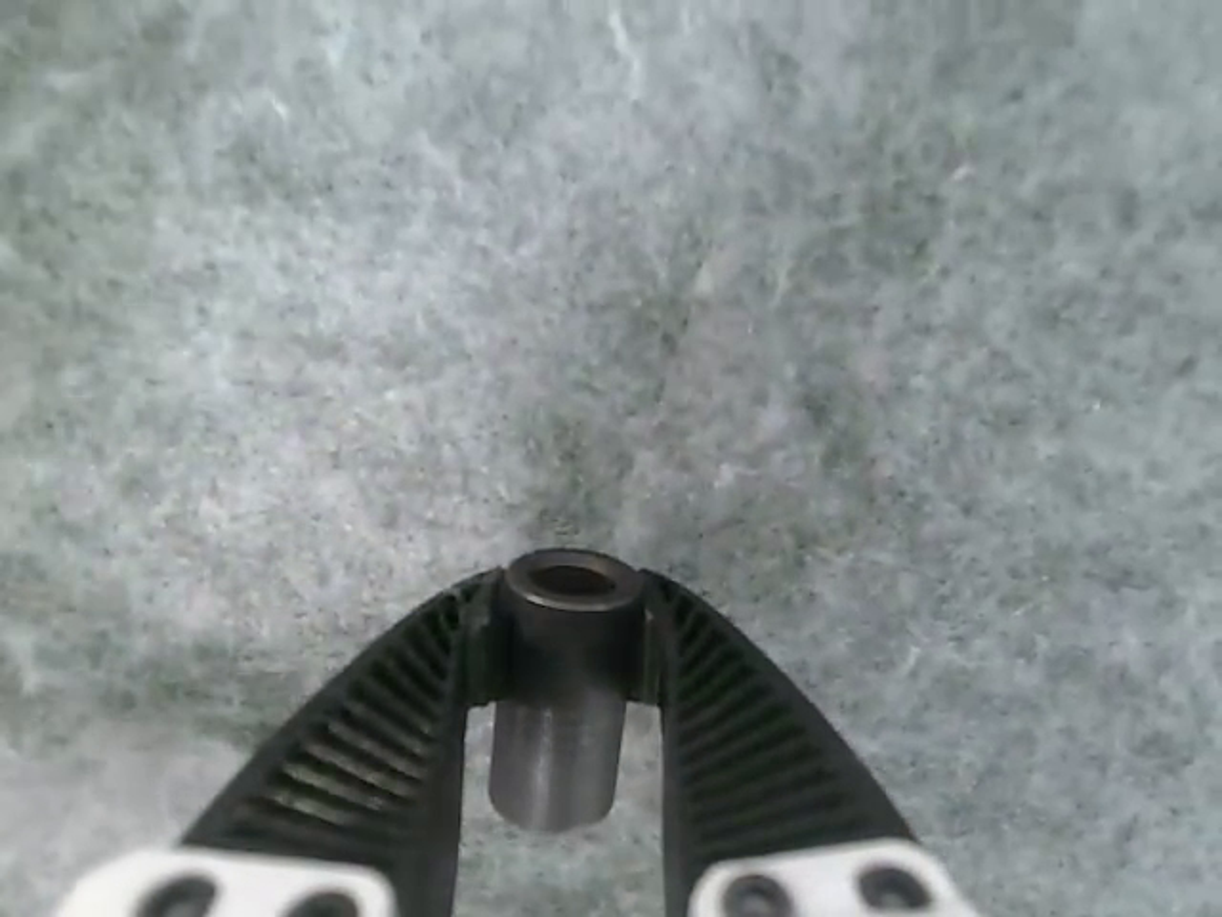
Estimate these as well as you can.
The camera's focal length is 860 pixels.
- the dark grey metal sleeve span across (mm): 16
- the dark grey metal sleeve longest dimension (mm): 39
